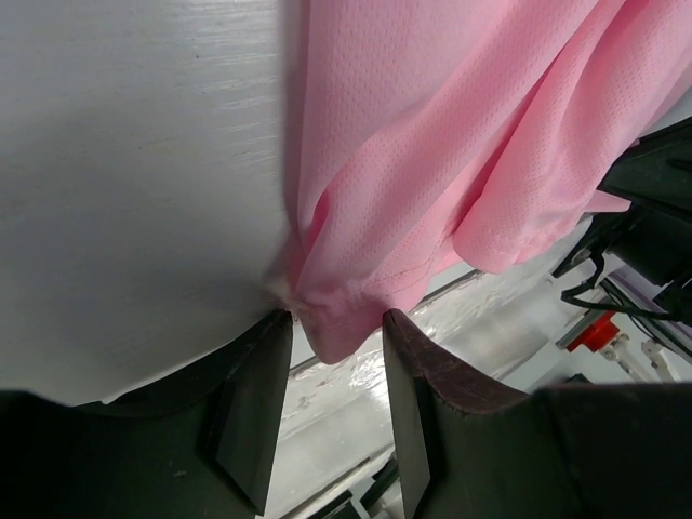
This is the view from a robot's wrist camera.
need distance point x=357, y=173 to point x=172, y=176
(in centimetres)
About 4.4 centimetres.
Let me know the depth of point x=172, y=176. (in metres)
About 0.083 metres.
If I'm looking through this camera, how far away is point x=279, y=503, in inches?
About 18.7 inches.
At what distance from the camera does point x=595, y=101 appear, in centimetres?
About 12.4 centimetres.
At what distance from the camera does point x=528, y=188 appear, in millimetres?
About 135 millimetres.
